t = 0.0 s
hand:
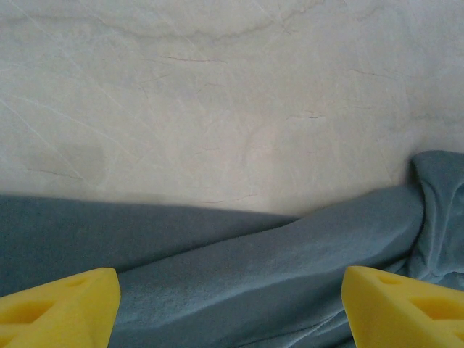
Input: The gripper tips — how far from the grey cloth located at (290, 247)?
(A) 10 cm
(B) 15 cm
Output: A
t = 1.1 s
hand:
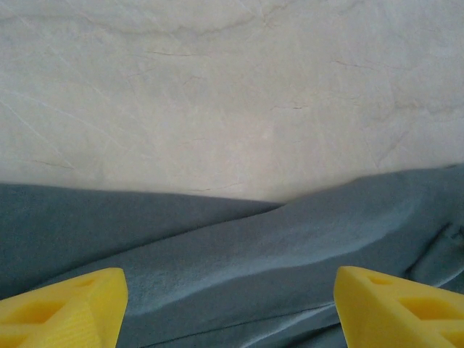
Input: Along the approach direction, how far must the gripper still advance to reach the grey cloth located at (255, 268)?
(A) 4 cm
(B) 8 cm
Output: B
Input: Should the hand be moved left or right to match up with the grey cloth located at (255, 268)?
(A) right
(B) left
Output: A
